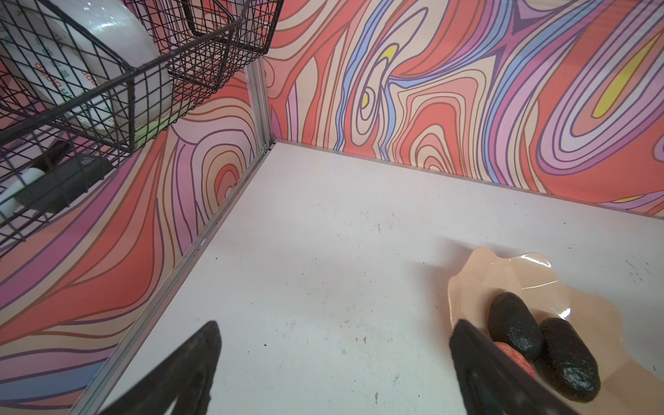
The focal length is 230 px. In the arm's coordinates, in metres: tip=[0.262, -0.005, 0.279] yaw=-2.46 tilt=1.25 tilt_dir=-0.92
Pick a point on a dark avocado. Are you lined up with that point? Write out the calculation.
Dark avocado: at (565, 363)
Going straight down, the gripper lands: below the image
Error right in the image: about 0.317 m
Error up in the image: about 0.039 m
Image right, in the arm's axes = (cos(yaw), sin(yaw)) = (cos(-2.46), sin(-2.46)) = (-0.777, -0.630)
Image up, in the arm's axes = (-sin(yaw), cos(yaw)) = (0.630, -0.777)
Move = error right * image right + error up * image up = 0.317 * (-0.777, -0.630) + 0.039 * (0.630, -0.777) = (-0.222, -0.230) m
Goal = tip + move = (0.262, -0.005) + (-0.222, -0.230) = (0.040, -0.235) m
Distance to move = sqrt((-0.222)^2 + (-0.230)^2) = 0.320 m
Lined up (within 0.02 m)? 0.320 >= 0.02, so no
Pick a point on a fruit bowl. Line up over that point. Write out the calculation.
Fruit bowl: at (524, 275)
Going straight down, the gripper lands: below the image
Error right in the image: about 0.338 m
Error up in the image: about 0.158 m
Image right, in the arm's axes = (cos(yaw), sin(yaw)) = (cos(-2.46), sin(-2.46)) = (-0.777, -0.630)
Image up, in the arm's axes = (-sin(yaw), cos(yaw)) = (0.630, -0.777)
Move = error right * image right + error up * image up = 0.338 * (-0.777, -0.630) + 0.158 * (0.630, -0.777) = (-0.163, -0.336) m
Goal = tip + move = (0.262, -0.005) + (-0.163, -0.336) = (0.099, -0.341) m
Distance to move = sqrt((-0.163)^2 + (-0.336)^2) = 0.373 m
Lined up before the move (within 0.02 m)? 0.373 >= 0.02, so no
